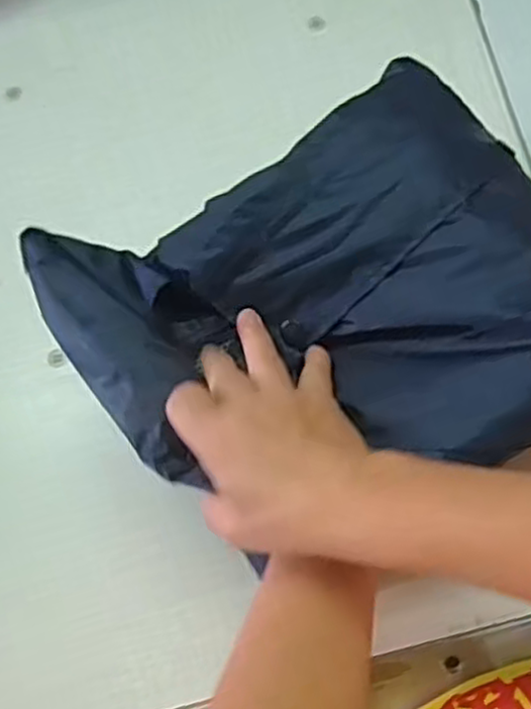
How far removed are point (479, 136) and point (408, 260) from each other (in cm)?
9.1

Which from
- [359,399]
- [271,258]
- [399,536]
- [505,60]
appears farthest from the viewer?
[505,60]

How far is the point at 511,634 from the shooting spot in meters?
0.428

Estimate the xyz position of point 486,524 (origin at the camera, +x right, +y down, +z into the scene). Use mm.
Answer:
(93, 72, 294)

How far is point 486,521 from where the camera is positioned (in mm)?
294

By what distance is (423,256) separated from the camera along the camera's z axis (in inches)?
15.83

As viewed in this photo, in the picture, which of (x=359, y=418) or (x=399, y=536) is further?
(x=359, y=418)

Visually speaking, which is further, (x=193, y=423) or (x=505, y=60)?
(x=505, y=60)

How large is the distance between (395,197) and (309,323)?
84mm

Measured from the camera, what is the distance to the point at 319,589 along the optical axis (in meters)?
0.341

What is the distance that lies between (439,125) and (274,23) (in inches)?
9.29

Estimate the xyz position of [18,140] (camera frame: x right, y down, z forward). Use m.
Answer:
(-0.183, -0.158, 0.607)

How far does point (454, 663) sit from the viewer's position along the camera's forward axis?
0.429 meters

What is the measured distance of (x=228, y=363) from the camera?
0.410 m

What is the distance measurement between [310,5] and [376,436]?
0.398m

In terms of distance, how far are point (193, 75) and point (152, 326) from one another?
0.274 m

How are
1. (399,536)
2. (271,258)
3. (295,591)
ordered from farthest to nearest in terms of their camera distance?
(271,258)
(295,591)
(399,536)

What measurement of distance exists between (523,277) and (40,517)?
41.4 centimetres

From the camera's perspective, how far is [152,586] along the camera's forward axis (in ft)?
1.545

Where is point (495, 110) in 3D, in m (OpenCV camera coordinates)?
(0.174, -0.181, 0.558)

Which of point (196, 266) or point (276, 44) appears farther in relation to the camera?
point (276, 44)

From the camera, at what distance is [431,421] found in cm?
36.1

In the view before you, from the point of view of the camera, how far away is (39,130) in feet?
2.002
